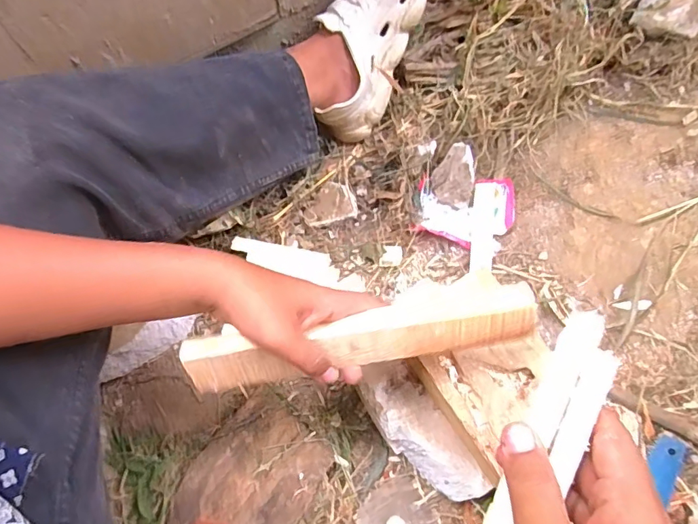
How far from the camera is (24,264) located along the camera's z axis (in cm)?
31.7

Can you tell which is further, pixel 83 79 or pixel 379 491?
pixel 379 491

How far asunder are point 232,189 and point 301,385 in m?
0.263

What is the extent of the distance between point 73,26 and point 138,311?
1.299 feet

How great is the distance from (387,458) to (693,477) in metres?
0.365

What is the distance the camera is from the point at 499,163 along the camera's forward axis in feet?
2.237

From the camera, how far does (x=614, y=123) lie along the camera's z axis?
0.660 metres

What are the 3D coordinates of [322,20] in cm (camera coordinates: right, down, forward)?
(-3.5, -31.9, 62.7)

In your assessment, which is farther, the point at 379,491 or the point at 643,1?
the point at 643,1

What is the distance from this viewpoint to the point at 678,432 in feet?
1.854

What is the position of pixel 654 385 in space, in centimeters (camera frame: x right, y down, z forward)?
(37.6, 15.3, 58.5)

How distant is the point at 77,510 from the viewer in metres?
0.360

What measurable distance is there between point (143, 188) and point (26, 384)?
0.207 meters

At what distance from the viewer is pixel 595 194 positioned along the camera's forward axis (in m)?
0.633

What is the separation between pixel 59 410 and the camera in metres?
0.375

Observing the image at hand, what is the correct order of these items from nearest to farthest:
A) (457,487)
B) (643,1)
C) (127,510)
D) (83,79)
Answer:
(83,79) → (457,487) → (127,510) → (643,1)

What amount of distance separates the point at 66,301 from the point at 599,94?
715mm

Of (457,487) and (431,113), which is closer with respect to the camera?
(457,487)

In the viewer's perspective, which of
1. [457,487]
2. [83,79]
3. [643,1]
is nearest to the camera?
[83,79]

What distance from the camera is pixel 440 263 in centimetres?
65.3

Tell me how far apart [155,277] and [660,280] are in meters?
0.585

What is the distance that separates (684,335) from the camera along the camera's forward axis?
581mm

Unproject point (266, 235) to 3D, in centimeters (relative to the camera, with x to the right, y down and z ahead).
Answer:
(-11.3, -3.7, 65.1)
